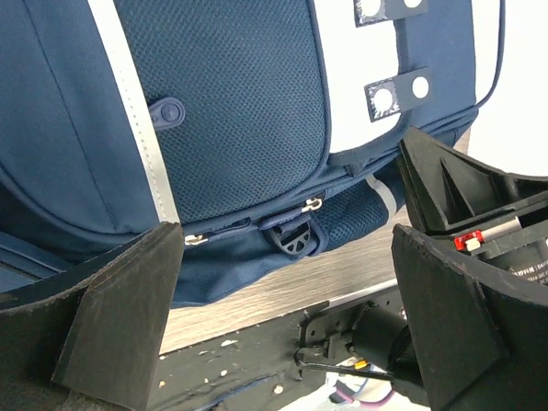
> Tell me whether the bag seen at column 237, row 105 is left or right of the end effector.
left
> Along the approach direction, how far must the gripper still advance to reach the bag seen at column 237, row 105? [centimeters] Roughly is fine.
7 centimeters
